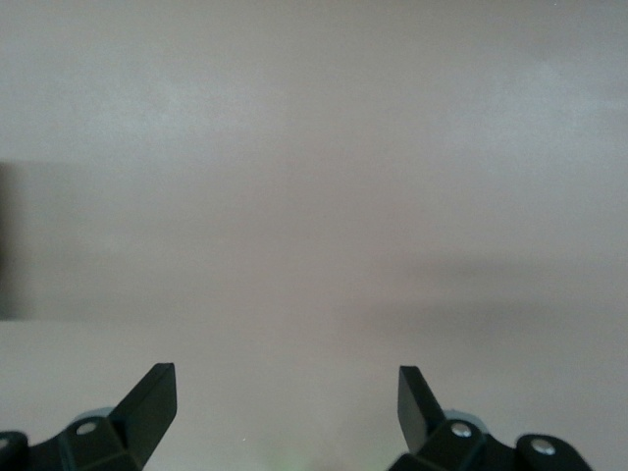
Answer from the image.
is point <377, 86> closer than 70 cm to the camera
a) Yes
b) No
a)
I need the actual distance from point <377, 86> to point <471, 239>, not the on-screen one.
a) 26.4 cm
b) 46.7 cm
a)
Need depth of point <471, 239> from the camera.
a) 56.9 cm
b) 91.3 cm
a)
I want to know how far point <130, 145> is from the camera.
a) 107.3 cm
b) 28.7 cm
c) 55.5 cm
d) 14.9 cm
c)
Tell me how far into the scene point <386, 212> sits, measured from the camera.
a) 56.5 cm
b) 227.4 cm
c) 113.4 cm
a)
